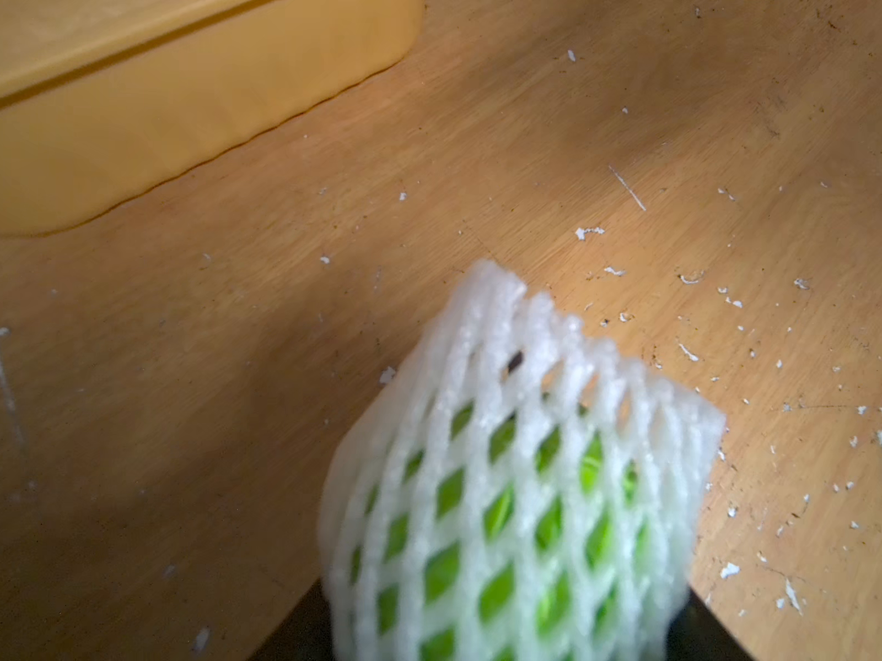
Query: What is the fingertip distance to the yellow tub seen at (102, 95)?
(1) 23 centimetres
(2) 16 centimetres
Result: 2
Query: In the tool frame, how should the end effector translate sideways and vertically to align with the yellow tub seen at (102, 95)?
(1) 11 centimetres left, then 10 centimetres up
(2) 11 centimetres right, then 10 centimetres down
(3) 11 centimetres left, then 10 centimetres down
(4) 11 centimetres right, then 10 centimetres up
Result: 1
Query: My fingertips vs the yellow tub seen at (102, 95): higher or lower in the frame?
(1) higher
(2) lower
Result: 2
